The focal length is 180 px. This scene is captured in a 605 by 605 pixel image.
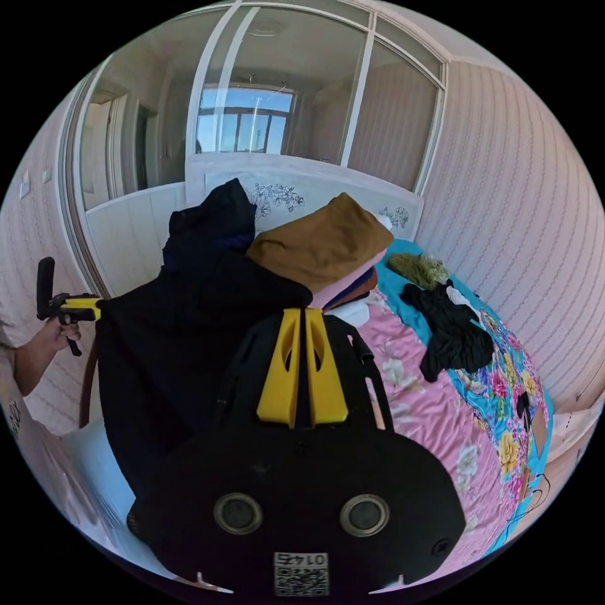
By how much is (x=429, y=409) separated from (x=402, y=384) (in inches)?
3.74

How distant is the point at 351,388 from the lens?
6.6 cm

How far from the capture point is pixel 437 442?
0.244m

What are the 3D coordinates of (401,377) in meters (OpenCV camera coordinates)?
(0.228, 0.161, 0.353)

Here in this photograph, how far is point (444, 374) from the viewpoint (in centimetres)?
36.6

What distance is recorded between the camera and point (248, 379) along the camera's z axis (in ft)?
0.228

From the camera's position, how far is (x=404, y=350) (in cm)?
41.0

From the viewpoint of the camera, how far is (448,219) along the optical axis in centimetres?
87.7

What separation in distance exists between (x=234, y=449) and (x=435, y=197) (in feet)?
4.999

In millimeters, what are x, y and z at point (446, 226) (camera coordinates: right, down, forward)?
(995, -564, 907)

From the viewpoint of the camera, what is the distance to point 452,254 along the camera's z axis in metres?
0.933

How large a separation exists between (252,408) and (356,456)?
0.041 m

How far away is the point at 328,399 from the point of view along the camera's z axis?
0.063m

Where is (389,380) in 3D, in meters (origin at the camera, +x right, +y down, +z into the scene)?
(0.192, 0.162, 0.345)

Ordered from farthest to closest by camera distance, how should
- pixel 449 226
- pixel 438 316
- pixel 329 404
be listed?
pixel 449 226 → pixel 438 316 → pixel 329 404

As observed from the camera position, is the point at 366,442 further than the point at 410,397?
No

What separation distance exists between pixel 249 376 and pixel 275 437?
0.031 metres

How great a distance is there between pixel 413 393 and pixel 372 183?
97.6 cm

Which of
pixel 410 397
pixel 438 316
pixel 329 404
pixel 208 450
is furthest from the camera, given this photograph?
pixel 438 316

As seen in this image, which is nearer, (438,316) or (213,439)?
(213,439)

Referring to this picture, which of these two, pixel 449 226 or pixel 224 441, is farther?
pixel 449 226

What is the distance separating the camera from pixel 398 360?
1.268ft
